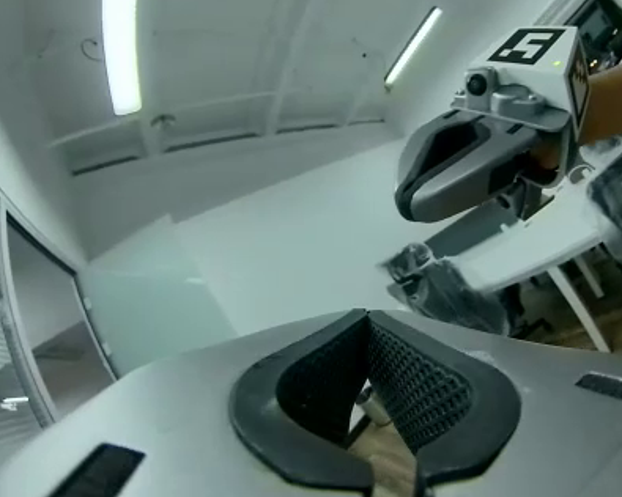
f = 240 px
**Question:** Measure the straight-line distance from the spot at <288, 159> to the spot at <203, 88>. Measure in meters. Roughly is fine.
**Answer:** 1.5 meters

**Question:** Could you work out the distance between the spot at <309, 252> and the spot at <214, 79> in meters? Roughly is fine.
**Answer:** 2.4 meters

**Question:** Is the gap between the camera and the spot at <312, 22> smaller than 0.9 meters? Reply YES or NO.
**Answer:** NO

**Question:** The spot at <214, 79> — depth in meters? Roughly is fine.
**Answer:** 2.4 meters

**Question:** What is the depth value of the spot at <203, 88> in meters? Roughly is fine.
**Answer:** 2.5 meters

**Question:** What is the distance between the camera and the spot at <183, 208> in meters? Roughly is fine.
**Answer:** 2.5 meters

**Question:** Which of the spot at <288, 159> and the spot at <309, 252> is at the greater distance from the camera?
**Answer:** the spot at <288, 159>

